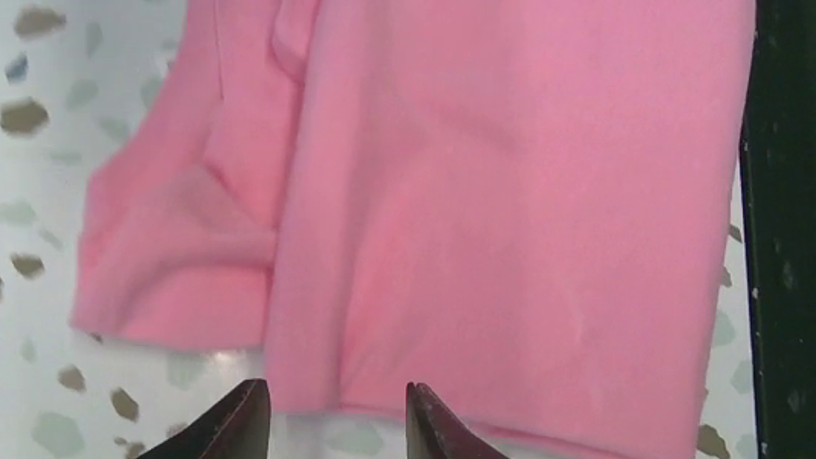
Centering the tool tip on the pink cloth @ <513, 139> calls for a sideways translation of 63 mm right.
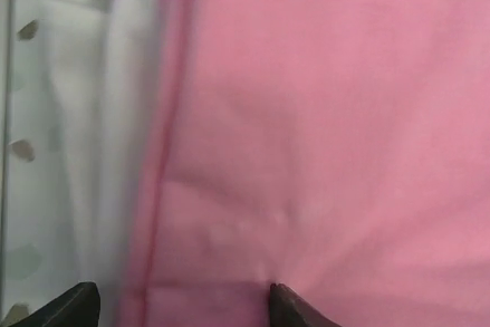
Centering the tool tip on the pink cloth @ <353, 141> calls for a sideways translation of 58 mm right.
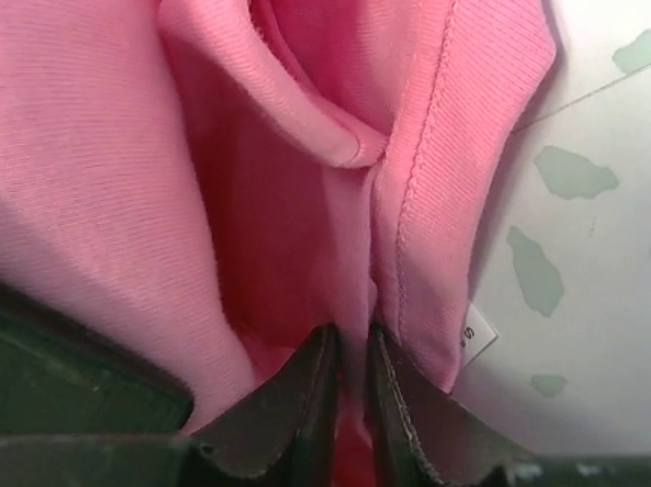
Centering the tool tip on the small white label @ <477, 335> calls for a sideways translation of 27 mm right.
